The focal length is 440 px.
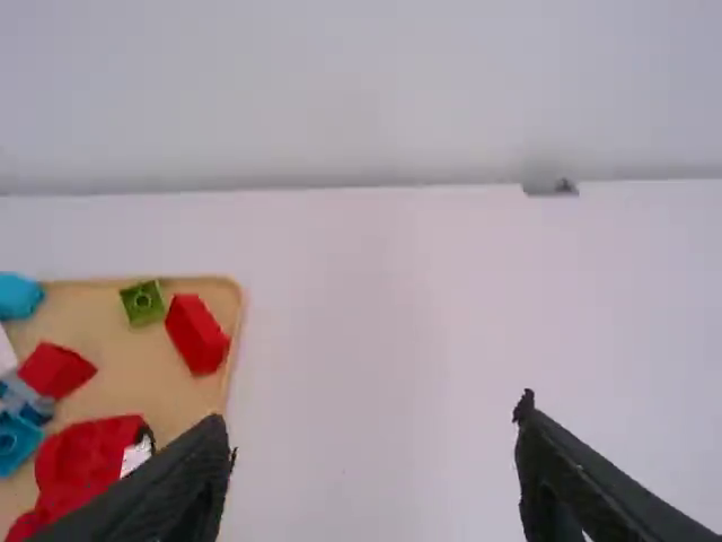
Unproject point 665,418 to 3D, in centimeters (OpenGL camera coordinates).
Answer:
(21.5, -10.4, -31.8)

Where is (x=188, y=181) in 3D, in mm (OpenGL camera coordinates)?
(-231, 120, -558)

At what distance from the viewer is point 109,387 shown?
33.4 cm

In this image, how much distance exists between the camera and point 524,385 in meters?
0.339

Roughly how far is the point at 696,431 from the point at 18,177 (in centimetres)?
74.8

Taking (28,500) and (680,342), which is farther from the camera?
(680,342)

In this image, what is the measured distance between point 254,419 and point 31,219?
0.390 meters

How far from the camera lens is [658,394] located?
1.091 ft

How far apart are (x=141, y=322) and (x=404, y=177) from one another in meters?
0.351

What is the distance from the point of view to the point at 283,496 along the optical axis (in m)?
0.280

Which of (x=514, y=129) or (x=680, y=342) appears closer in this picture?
(x=680, y=342)

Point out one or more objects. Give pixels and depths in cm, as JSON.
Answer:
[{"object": "tan tray", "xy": [148, 374], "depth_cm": 34.3}]

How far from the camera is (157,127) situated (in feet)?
1.671

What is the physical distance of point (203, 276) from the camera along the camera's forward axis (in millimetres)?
411

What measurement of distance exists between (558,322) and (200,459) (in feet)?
1.192

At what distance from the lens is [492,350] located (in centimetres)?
36.3

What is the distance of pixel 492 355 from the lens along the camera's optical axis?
36.0 cm
